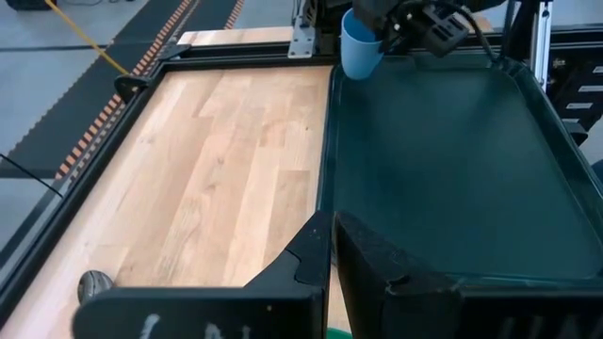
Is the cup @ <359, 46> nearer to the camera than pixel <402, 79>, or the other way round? cup @ <359, 46>
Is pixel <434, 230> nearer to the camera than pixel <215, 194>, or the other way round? pixel <434, 230>
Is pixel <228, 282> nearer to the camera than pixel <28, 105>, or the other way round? pixel <228, 282>
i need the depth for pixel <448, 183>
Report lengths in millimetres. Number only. 428
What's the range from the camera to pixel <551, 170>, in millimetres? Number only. 421
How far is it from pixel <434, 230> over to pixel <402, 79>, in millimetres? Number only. 320
